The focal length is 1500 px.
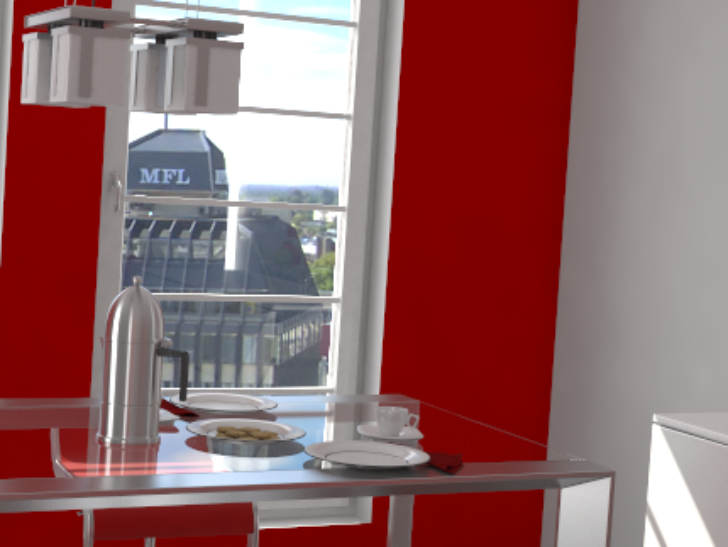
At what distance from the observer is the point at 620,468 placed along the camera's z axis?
5.00m

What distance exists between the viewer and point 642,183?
4.93 m

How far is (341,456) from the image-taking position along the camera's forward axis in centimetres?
259

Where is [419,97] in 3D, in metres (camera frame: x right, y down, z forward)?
(0.18, -0.59, 5.02)

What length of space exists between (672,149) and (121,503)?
115 inches

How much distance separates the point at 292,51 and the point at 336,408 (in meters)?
2.11

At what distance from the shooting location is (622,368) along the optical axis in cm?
500

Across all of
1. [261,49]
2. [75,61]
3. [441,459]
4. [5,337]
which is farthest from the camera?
[261,49]

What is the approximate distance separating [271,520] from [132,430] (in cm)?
251

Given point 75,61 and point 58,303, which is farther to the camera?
point 58,303

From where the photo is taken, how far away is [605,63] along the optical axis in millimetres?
5124

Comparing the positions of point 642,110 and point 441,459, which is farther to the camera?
point 642,110

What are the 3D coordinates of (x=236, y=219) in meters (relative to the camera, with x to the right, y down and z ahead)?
(-0.42, -0.18, 4.90)

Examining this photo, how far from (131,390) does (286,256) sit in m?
2.44

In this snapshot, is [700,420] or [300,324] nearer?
[700,420]

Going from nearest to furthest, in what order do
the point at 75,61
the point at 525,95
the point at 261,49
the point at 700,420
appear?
the point at 75,61 → the point at 700,420 → the point at 261,49 → the point at 525,95

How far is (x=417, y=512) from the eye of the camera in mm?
5171

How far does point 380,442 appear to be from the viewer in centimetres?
267

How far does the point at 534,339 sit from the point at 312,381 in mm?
819

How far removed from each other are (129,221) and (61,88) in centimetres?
234

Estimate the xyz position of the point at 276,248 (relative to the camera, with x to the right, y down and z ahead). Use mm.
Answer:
(-290, -85, 4979)

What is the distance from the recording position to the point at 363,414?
10.0 feet

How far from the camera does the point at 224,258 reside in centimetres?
490
